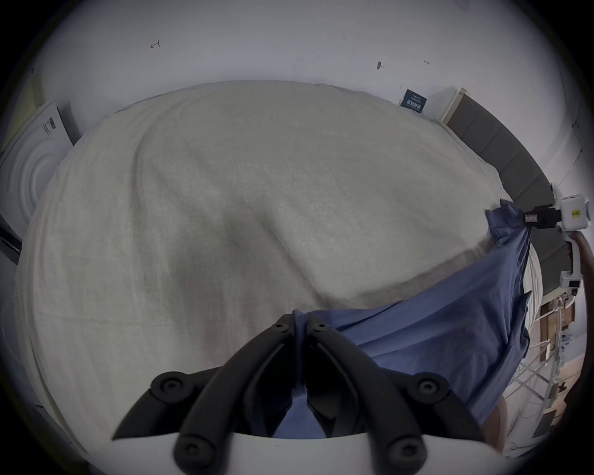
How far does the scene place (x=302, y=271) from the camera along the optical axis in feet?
0.59

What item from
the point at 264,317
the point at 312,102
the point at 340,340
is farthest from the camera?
the point at 312,102

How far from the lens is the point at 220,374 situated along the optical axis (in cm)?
4.9

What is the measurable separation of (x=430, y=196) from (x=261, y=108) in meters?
0.43

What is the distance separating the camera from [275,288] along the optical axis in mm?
168

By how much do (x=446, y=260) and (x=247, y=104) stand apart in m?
0.55

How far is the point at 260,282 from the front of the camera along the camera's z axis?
6.63 inches

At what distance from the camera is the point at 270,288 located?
6.59 inches

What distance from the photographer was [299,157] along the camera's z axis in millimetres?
263

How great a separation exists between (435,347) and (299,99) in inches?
25.15

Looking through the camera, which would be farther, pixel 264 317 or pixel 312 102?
pixel 312 102

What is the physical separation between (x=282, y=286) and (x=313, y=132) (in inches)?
11.82

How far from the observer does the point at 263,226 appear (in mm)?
195

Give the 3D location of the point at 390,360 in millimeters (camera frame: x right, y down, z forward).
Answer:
(106, 139, 150)

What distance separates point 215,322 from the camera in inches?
5.65

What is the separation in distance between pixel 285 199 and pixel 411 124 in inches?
28.31

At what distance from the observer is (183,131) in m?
0.26

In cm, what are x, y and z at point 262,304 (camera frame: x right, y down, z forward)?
(-3.3, 6.3, 16.0)

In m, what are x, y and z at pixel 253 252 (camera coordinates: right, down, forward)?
(-0.046, 0.015, 0.180)

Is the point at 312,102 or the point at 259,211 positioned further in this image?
the point at 312,102

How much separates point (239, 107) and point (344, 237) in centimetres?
39.4

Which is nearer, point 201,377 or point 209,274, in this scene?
point 201,377

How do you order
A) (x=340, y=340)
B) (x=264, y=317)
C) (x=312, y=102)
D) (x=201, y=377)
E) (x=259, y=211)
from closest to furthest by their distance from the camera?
(x=201, y=377), (x=340, y=340), (x=264, y=317), (x=259, y=211), (x=312, y=102)
